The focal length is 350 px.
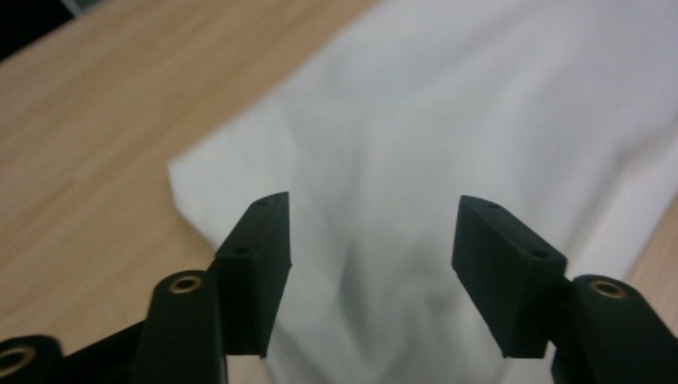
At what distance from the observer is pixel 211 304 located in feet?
0.20

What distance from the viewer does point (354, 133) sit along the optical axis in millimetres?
183

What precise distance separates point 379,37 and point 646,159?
0.513ft

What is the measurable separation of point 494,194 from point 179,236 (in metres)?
0.15

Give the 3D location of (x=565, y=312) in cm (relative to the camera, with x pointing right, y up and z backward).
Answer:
(4.3, -2.3, -6.5)

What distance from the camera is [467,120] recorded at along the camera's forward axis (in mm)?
174

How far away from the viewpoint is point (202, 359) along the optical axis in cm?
4.9

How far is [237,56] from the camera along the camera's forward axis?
9.55 inches

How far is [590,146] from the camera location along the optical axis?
0.504 ft

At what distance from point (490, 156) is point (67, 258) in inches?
8.41

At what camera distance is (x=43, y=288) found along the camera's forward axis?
0.548ft

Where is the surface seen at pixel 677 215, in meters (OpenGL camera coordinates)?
(0.129, -0.009, -0.132)

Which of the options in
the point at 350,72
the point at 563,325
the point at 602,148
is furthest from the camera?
the point at 350,72

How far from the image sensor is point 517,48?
19.5 cm

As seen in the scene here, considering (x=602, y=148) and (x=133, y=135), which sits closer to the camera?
(x=602, y=148)

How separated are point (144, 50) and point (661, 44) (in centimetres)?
33.3

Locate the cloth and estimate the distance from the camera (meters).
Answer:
[446,120], 0.176 meters
